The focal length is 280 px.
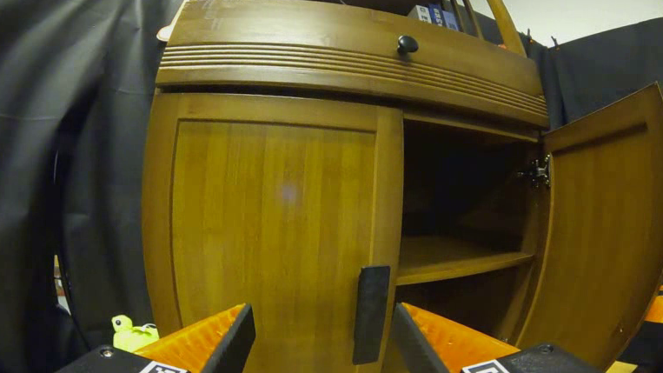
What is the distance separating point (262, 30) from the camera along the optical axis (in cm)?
26.0

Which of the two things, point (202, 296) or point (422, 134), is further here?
point (422, 134)

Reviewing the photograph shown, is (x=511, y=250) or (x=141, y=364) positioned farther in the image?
(x=511, y=250)

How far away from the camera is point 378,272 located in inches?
10.12

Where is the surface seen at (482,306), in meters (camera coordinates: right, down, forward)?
(0.306, 0.273, 0.452)

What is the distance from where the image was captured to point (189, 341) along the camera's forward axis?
93mm

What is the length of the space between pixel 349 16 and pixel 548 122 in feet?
1.178

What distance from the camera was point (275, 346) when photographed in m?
0.260

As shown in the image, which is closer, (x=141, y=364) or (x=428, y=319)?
(x=141, y=364)

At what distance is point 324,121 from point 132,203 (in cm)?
58.2

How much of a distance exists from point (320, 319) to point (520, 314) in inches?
13.77

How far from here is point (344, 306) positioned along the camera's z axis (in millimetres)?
277

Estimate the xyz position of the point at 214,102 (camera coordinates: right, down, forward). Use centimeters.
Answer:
(-11.5, -9.4, 24.5)

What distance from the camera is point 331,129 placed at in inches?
10.84

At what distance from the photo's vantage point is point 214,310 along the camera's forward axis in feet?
0.802

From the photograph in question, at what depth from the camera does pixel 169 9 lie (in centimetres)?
56.7

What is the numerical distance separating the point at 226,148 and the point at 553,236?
46.0 cm
